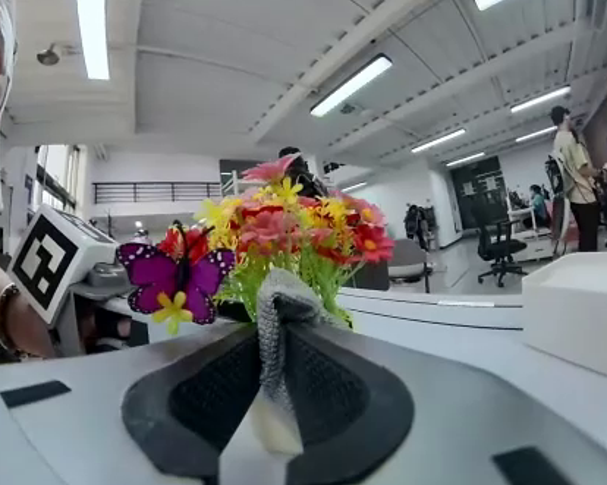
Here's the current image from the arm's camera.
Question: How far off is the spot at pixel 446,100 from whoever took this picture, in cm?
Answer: Roughly 327.1 centimetres from the viewpoint.

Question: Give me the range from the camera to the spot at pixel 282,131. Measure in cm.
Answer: The camera is 377.9 centimetres from the spot at pixel 282,131.

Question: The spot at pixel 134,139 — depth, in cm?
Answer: The camera is 260.6 centimetres from the spot at pixel 134,139.

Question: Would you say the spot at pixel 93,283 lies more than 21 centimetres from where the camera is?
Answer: Nope

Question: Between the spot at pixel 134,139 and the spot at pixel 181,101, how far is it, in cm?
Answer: Looks like 107.4 centimetres.

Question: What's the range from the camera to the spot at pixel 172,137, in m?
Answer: Its depth is about 2.976 metres.

